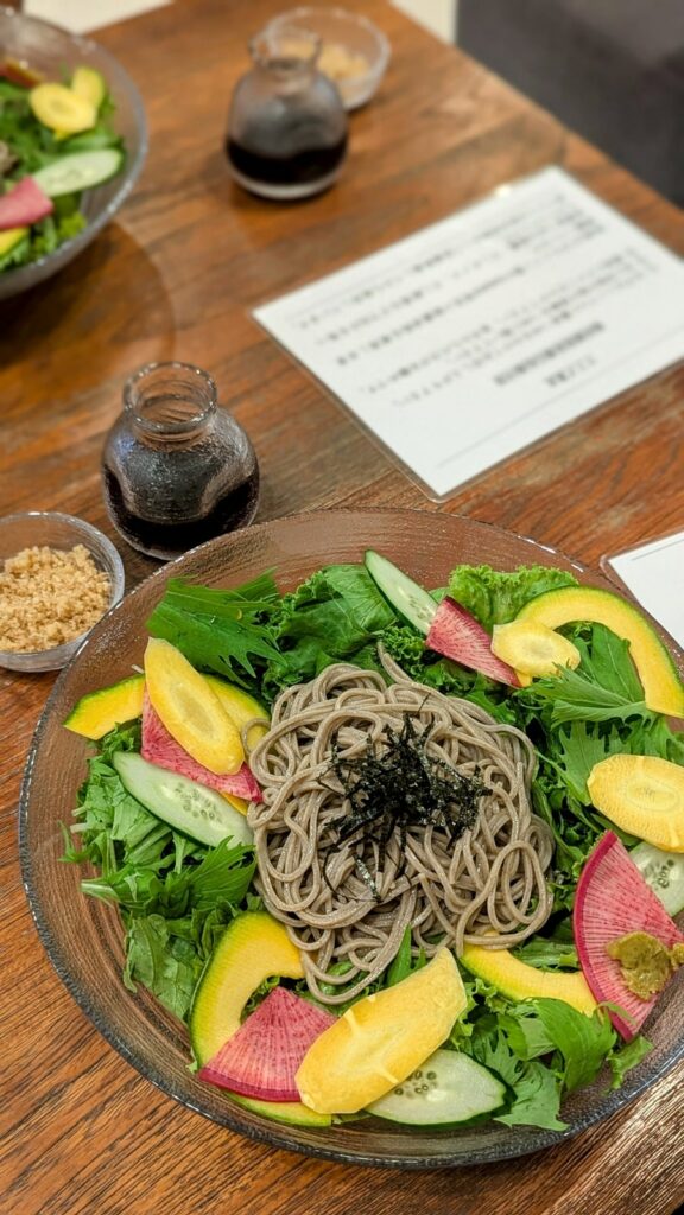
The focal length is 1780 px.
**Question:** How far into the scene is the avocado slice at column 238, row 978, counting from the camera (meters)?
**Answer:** 0.613

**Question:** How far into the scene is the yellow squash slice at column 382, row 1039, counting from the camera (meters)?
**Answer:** 0.585

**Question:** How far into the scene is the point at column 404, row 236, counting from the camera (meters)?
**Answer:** 0.936

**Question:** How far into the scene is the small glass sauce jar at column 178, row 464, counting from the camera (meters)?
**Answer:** 0.729

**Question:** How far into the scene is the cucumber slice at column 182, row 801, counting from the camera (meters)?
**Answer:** 0.648

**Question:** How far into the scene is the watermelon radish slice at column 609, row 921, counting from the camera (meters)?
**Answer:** 0.614

